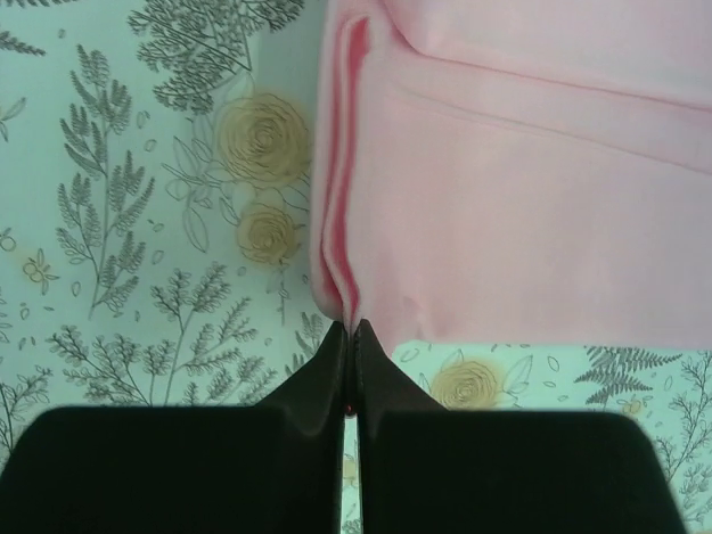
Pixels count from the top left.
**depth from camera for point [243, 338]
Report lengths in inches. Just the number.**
8.4

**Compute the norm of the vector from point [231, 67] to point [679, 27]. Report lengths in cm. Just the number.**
21.5

